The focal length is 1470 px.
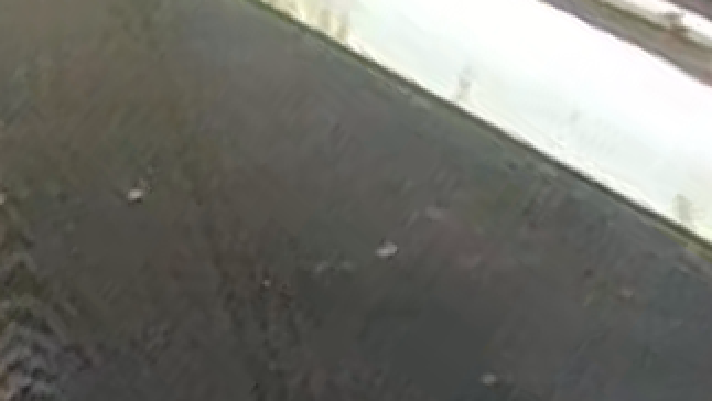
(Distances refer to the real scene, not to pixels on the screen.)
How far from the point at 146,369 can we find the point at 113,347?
0.025 m

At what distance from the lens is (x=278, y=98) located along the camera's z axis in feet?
3.364

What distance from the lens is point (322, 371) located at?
2.806ft

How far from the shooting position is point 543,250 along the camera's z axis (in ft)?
3.167

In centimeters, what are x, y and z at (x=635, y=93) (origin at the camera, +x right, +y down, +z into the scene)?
(24.1, -9.3, 131.0)

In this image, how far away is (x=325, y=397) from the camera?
0.842 metres

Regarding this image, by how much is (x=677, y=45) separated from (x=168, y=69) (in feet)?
1.614

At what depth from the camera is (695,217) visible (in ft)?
4.398

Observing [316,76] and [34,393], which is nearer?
[34,393]

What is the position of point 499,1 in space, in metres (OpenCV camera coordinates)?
(0.131, -0.184, 1.378)

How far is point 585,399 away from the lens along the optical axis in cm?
87.8

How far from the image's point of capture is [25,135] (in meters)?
0.977

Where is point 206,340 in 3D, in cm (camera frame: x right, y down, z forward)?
(-8.8, 8.2, 85.3)

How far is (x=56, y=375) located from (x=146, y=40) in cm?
35.5

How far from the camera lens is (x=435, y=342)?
90.1 cm

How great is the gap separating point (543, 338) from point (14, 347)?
0.319m

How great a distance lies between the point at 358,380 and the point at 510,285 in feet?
0.459

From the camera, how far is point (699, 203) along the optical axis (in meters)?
1.333

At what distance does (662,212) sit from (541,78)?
0.531ft
